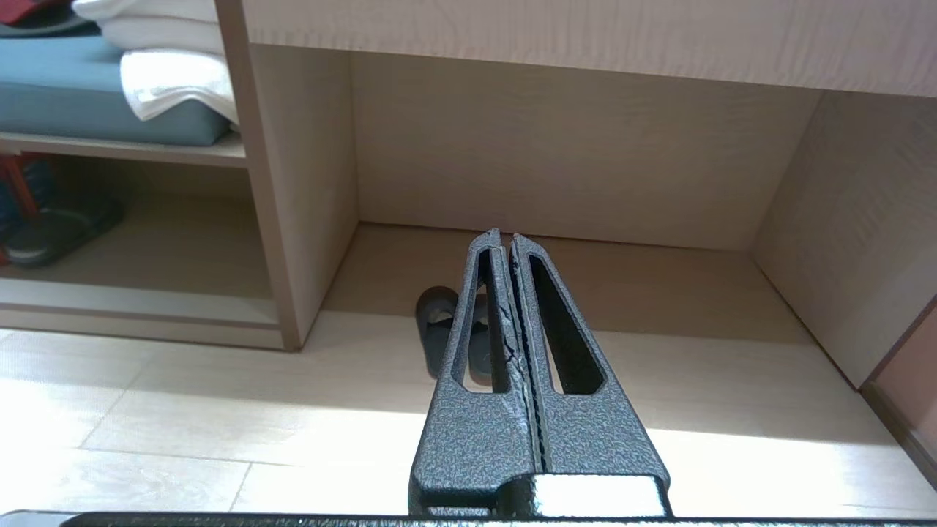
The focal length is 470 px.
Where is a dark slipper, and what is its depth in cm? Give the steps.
Position in the image: (76, 218)
Edge pixels: (48, 204), (74, 249)
Apparent size = √((74 − 48)² + (249 − 204)²) = 52 px
True size ≈ 12.2 cm
Depth = focal length × true size ÷ apparent size = 470 × 12.2 ÷ 52 = 110.3 cm
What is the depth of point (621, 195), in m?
1.271
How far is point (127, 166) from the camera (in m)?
1.244
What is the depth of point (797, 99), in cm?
111.5
